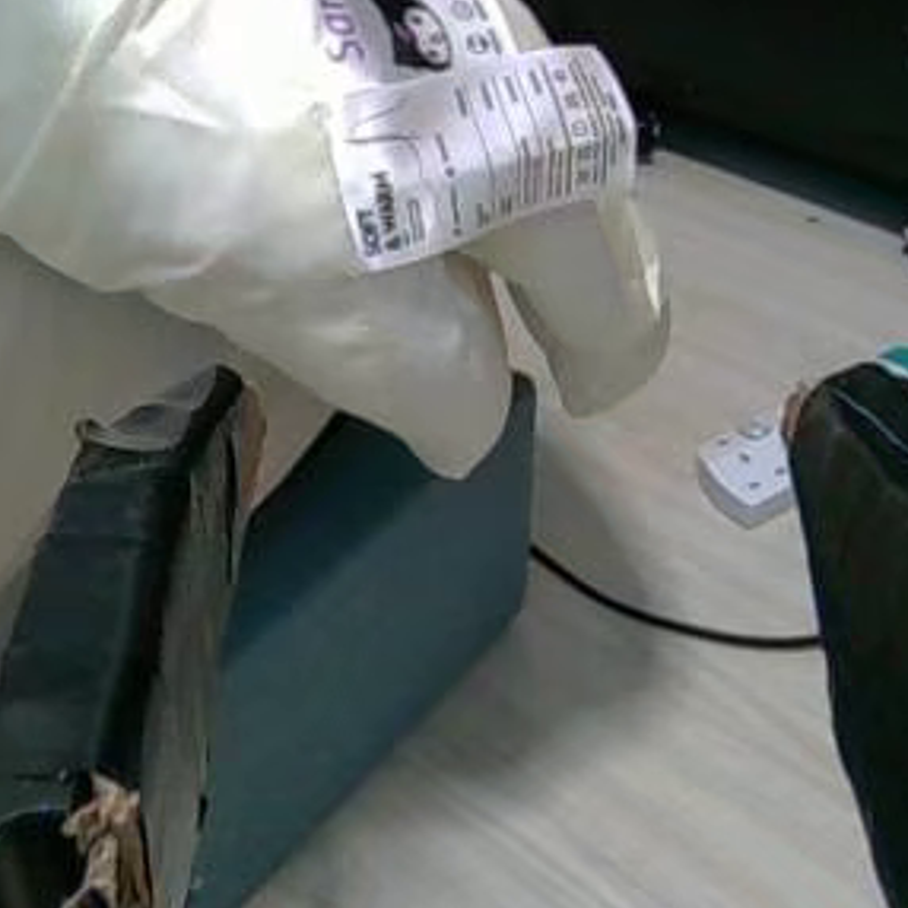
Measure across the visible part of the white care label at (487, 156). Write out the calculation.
Real size ≈ 4.6 cm
Edge pixels: (468, 67), (502, 222)
Apparent size = √((502 − 468)² + (222 − 67)²) = 159 px
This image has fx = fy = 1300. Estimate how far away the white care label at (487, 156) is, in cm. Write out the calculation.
Distance = focal length × real size ÷ apparent size = 1300 × 4.6 ÷ 159 = 37.6 cm
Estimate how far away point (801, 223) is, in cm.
107.0
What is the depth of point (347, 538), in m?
0.58
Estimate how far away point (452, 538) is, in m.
0.66
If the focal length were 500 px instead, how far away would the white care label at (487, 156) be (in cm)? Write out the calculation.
Distance = focal length × real size ÷ apparent size = 500 × 4.6 ÷ 159 = 14.5 cm
